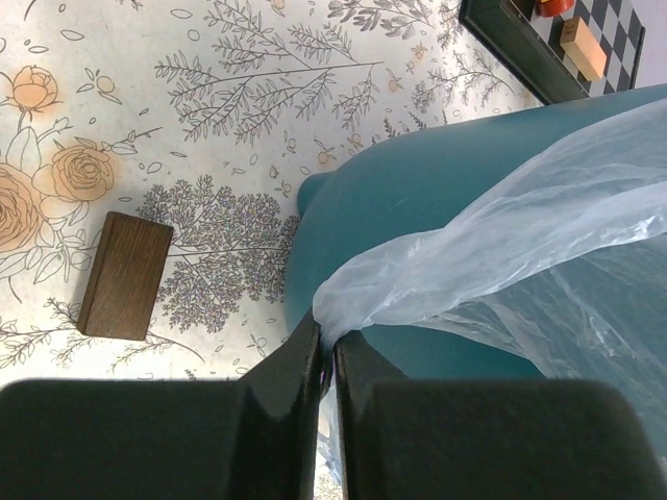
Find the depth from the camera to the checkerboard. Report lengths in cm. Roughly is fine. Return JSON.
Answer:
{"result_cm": 52}
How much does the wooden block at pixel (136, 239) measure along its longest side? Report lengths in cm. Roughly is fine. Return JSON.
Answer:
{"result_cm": 6}
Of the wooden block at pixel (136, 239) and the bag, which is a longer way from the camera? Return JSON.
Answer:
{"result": "wooden block"}
